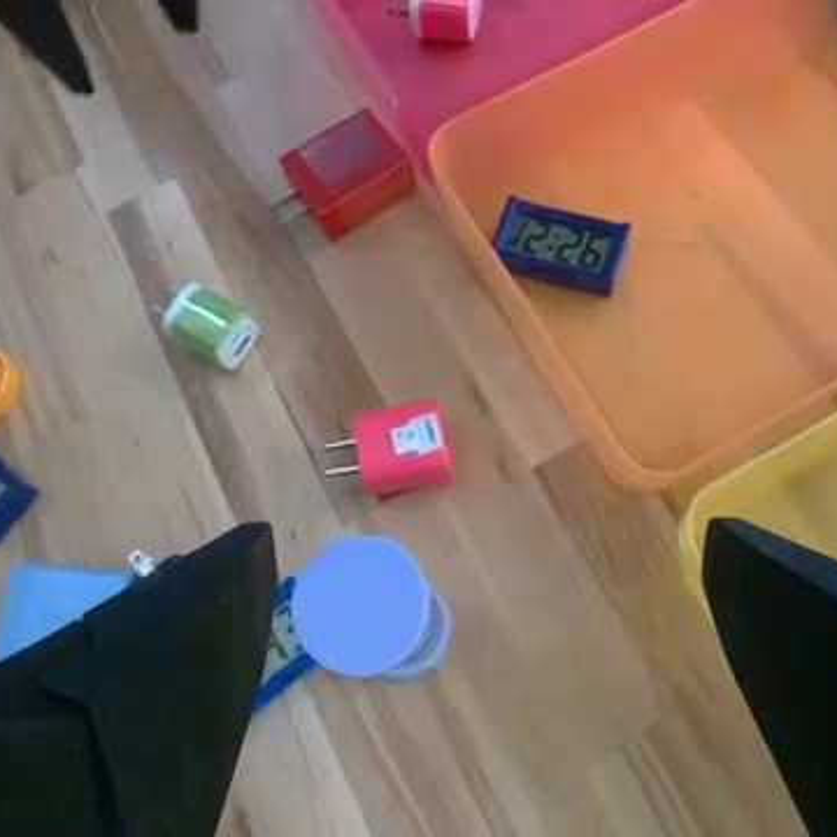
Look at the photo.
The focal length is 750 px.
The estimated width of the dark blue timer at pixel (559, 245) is 4 centimeters.
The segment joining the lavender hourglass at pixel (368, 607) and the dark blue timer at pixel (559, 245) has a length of 21 centimeters.
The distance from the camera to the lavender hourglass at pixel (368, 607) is 24 centimeters.
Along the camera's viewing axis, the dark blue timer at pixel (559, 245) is 37 centimeters out.
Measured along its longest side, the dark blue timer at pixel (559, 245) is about 6 centimeters.
